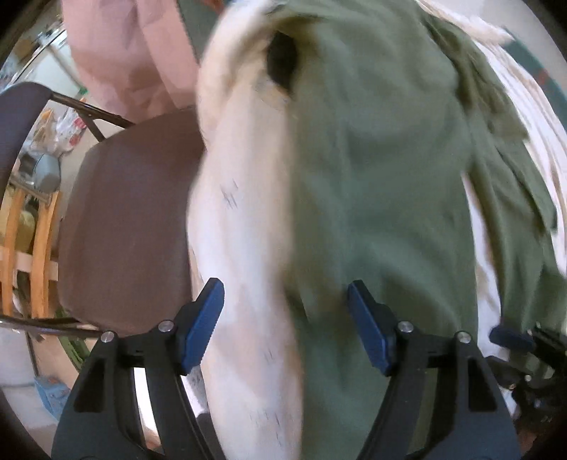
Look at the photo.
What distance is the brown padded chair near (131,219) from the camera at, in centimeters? About 25.9 cm.
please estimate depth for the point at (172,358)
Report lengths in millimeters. About 58 mm.
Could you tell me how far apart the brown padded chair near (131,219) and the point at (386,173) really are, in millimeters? About 321 mm.
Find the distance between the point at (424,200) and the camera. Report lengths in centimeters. About 16.1 cm.
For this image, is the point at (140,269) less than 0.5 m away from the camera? Yes.
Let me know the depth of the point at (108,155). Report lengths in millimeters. About 300 mm.
